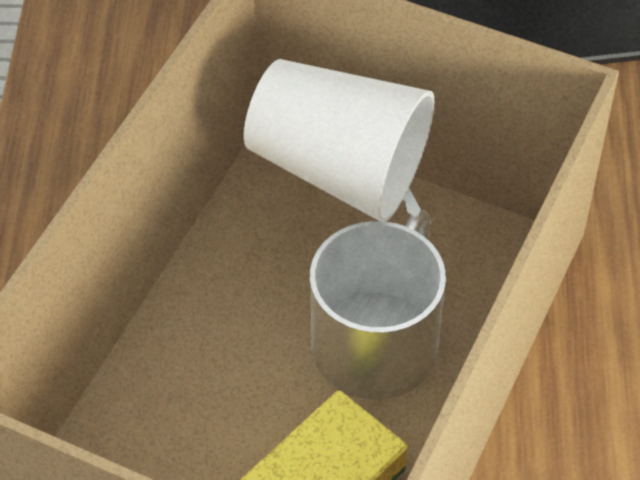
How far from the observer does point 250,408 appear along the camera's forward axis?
103.7 cm

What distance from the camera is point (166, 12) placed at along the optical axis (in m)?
1.257

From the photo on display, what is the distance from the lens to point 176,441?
1.022 metres

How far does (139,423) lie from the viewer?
1.030 meters

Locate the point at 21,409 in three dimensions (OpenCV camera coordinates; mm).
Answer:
(-181, 103, 960)

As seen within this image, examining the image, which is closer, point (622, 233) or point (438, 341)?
point (438, 341)

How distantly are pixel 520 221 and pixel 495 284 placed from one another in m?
0.059

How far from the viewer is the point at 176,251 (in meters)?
1.113

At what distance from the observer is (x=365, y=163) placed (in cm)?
97.5

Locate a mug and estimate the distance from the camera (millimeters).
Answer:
[377, 295], 1085 millimeters

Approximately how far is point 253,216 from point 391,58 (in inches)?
6.19

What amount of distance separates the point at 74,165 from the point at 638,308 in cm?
42.0

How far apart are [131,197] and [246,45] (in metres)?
0.160

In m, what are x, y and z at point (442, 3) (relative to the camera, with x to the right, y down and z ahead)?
(0.097, -0.187, 1.247)

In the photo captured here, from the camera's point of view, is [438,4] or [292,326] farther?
[438,4]

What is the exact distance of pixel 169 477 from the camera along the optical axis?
1.007 meters

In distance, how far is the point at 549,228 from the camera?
944 mm

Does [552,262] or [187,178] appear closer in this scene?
[552,262]
